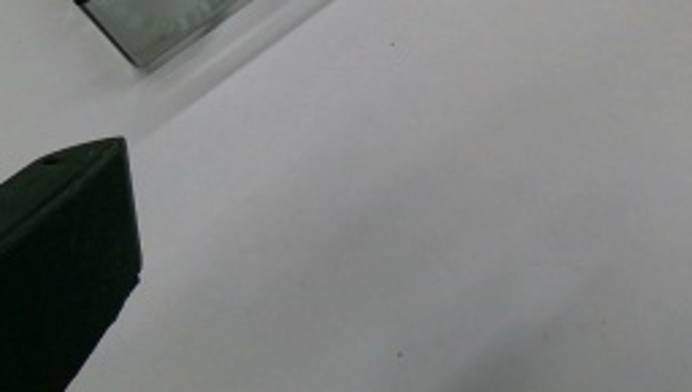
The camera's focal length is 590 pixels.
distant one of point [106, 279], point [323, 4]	point [323, 4]
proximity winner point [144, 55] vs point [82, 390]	point [82, 390]
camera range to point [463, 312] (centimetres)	16.2
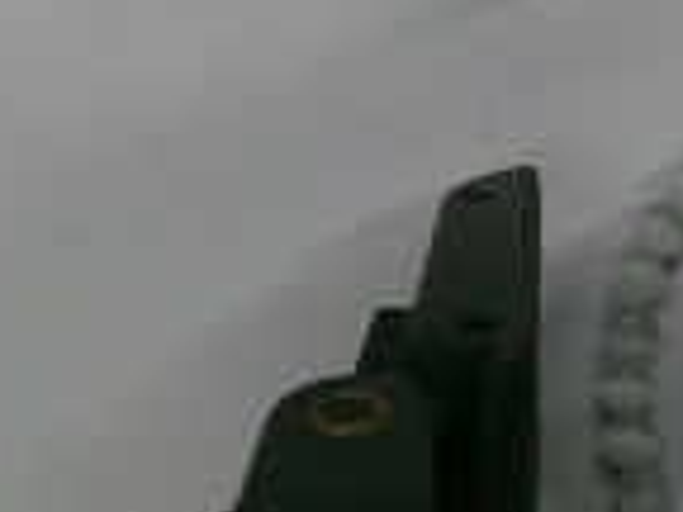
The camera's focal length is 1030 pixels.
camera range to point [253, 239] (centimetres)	11.9
